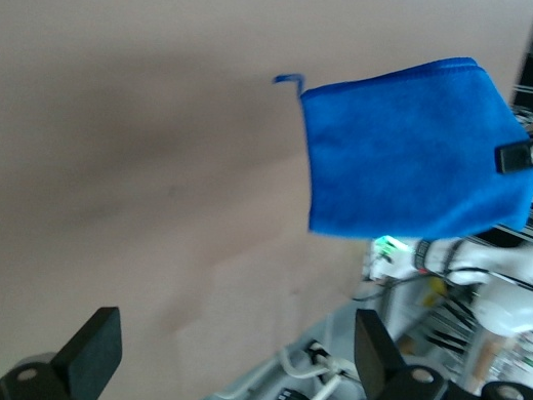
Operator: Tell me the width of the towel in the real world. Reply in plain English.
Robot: Width-wise, the towel comes in at 8.0 inches.
